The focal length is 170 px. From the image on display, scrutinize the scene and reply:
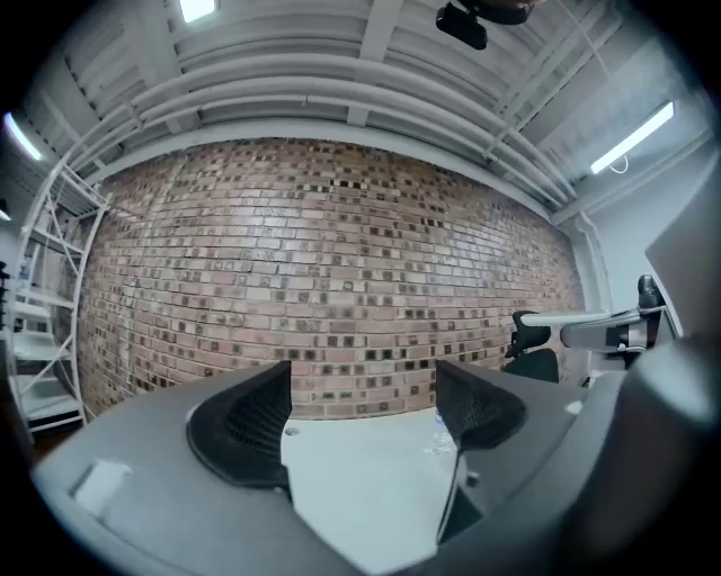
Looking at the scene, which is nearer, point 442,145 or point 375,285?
point 375,285

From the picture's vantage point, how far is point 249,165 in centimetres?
77.4

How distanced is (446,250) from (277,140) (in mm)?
1301

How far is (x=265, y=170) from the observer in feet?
2.584

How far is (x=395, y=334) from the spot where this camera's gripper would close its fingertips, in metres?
0.665

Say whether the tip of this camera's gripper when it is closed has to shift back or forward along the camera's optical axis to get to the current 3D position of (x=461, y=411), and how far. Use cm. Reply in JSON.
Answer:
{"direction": "back", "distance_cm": 5.0}

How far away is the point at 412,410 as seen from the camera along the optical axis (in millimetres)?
664

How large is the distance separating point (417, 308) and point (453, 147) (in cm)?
156.1

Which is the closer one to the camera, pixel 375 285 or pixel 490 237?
pixel 375 285

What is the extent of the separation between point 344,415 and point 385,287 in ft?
1.954

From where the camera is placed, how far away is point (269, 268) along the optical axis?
68.6 centimetres

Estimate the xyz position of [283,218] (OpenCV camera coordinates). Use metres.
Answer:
(-0.382, -0.319, 0.749)

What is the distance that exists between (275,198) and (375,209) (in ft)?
1.741

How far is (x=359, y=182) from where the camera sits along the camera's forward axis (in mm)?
891

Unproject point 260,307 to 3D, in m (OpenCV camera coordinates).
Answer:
(-0.422, 0.097, 0.642)

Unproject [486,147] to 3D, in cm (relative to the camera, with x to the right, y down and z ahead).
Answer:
(100.9, -111.7, 96.8)

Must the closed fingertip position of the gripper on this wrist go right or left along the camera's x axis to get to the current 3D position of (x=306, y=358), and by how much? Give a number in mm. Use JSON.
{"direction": "left", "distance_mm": 231}

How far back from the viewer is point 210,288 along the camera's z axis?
1.982 feet

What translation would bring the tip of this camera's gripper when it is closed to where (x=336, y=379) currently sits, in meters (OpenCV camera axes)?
(-0.114, 0.340, 0.529)

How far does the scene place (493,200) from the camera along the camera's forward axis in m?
1.171

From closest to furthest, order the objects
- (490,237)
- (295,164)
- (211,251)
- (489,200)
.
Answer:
(211,251) < (295,164) < (490,237) < (489,200)

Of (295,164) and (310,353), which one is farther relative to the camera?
(295,164)

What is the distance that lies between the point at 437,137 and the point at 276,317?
5.836 ft

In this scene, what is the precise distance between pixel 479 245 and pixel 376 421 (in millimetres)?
1162

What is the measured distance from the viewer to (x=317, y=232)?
2.523 ft

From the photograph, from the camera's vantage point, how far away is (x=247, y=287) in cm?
64.7

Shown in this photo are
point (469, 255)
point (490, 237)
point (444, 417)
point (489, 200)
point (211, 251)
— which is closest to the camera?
point (444, 417)
